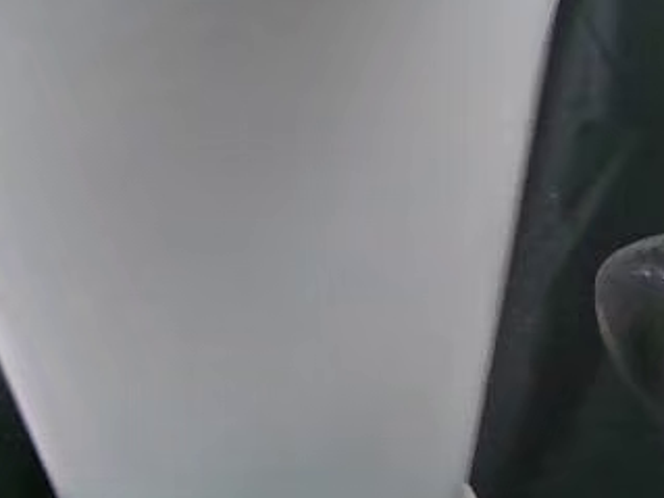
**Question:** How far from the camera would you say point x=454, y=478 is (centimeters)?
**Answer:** 7 cm

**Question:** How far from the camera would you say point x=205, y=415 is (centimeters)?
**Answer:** 6 cm

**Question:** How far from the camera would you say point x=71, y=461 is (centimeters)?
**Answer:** 6 cm

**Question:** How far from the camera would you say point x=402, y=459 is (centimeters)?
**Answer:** 6 cm

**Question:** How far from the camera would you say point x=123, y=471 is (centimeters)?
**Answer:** 6 cm

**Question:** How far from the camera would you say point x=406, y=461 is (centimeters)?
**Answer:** 6 cm

